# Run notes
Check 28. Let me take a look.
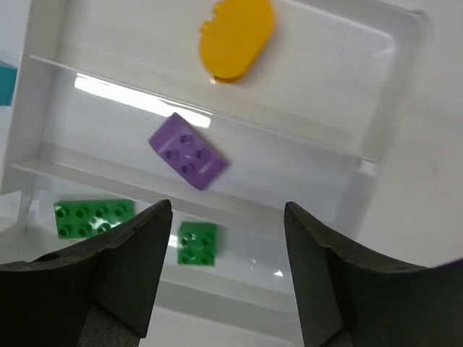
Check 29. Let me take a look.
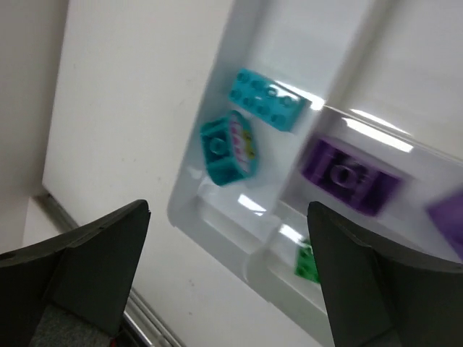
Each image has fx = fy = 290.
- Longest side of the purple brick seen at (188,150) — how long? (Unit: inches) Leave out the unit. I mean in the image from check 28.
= 2.3
